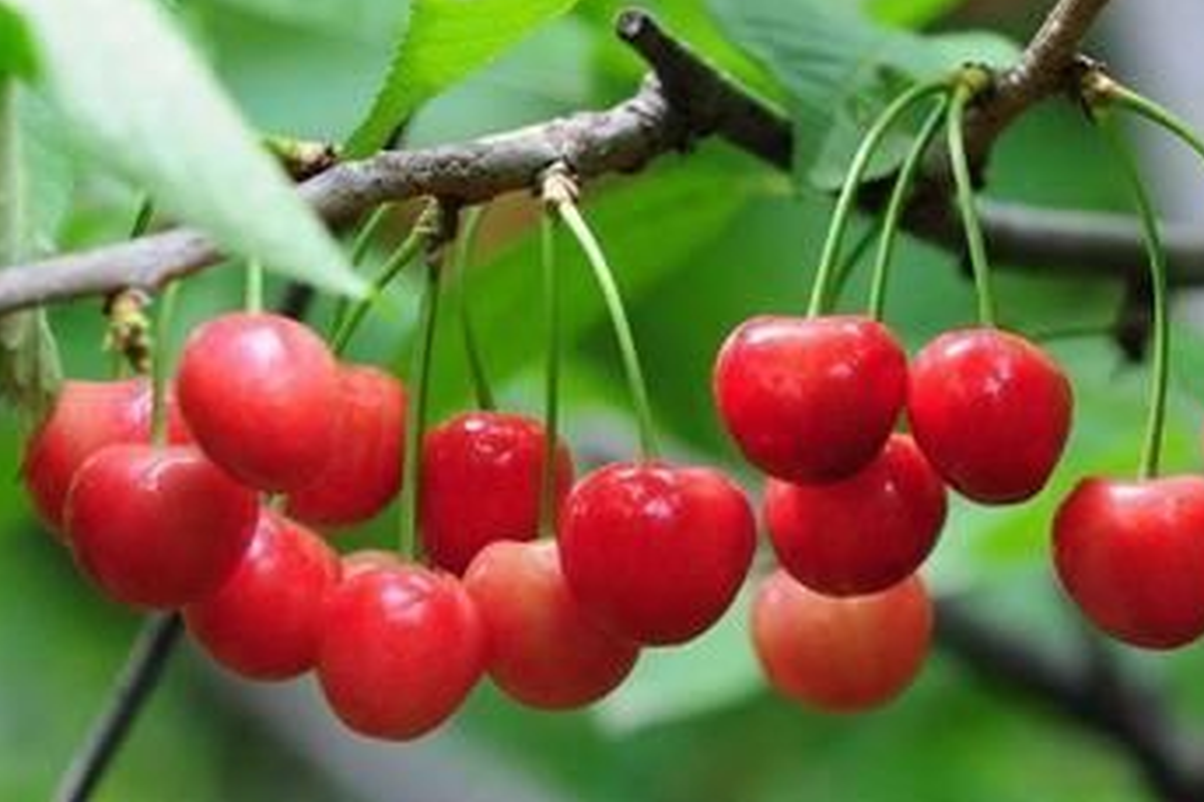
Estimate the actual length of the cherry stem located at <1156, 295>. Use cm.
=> 4.0
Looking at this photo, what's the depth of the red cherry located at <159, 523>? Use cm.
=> 51.9
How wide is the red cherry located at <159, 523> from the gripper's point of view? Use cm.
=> 2.0
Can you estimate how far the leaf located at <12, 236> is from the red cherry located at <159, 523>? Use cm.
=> 4.0
